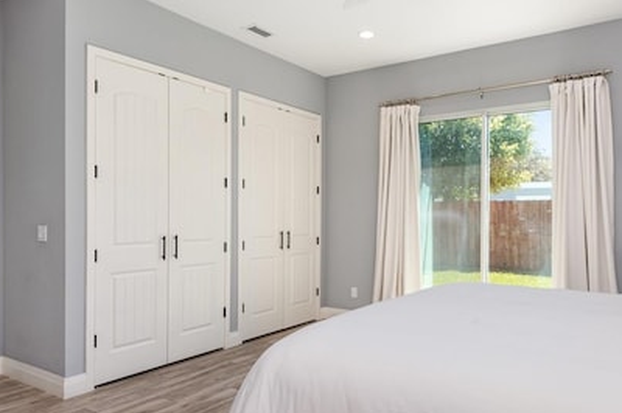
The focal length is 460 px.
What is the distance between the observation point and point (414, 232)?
4.63m

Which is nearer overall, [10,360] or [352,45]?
[10,360]

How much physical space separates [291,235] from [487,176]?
2.09 metres

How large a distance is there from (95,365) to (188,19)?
2734 millimetres

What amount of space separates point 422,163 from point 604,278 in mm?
2024

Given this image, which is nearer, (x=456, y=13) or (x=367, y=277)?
(x=456, y=13)

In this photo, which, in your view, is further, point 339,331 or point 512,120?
point 512,120

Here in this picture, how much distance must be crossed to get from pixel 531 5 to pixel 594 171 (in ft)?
4.66

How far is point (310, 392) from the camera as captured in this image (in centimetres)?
141

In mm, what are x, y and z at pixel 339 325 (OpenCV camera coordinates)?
(116, 453, 1756)

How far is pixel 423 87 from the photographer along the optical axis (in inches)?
185

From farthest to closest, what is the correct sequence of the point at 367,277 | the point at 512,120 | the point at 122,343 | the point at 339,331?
the point at 367,277 > the point at 512,120 > the point at 122,343 > the point at 339,331

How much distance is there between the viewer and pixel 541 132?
4.02 m

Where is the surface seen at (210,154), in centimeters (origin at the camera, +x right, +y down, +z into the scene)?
(-84, -45, 408)

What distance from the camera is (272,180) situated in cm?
470

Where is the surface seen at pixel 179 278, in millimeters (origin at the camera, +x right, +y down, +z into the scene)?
(-1032, 579, 3826)

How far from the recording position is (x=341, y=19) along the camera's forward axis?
377cm

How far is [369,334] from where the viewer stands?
5.34ft

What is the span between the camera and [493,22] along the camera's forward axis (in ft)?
12.2

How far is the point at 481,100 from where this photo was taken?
431cm

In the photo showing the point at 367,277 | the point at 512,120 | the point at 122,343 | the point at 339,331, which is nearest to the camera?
the point at 339,331

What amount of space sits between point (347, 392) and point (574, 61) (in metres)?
3.70

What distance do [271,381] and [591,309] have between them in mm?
1512
